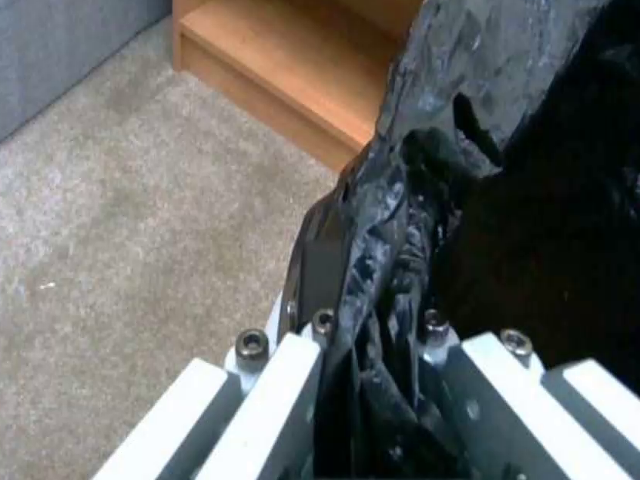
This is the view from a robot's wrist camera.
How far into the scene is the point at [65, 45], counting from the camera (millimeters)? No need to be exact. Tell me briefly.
Somewhere near 484 millimetres.
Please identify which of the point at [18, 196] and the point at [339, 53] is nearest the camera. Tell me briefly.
Going with the point at [18, 196].
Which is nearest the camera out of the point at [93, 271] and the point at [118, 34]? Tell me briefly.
That would be the point at [93, 271].
